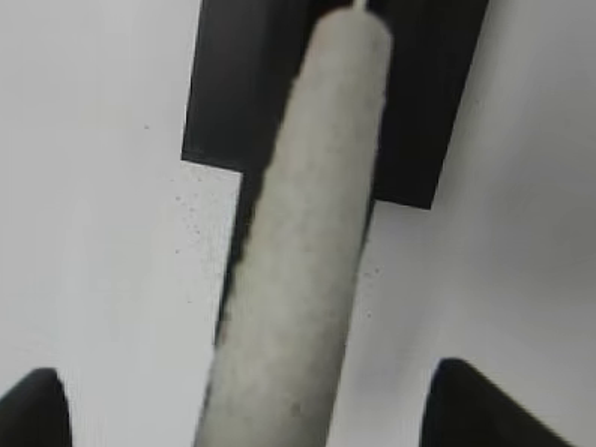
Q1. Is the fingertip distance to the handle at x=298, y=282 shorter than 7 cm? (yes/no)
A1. yes

